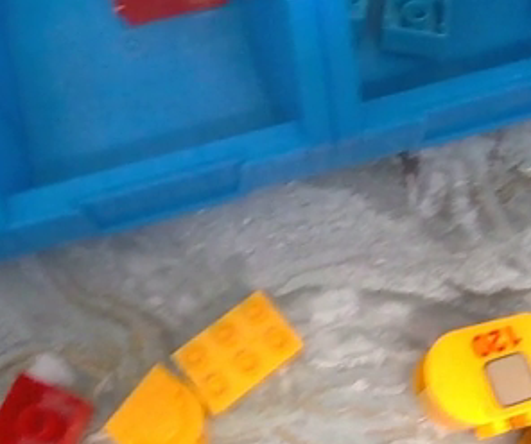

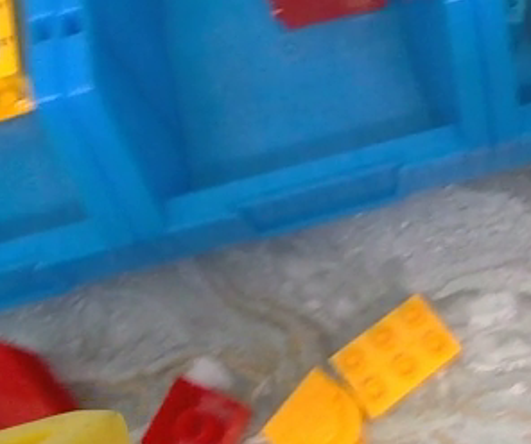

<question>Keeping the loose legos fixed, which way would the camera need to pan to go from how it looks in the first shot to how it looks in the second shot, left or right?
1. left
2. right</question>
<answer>1</answer>
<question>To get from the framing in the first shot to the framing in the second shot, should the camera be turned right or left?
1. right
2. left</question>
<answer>2</answer>
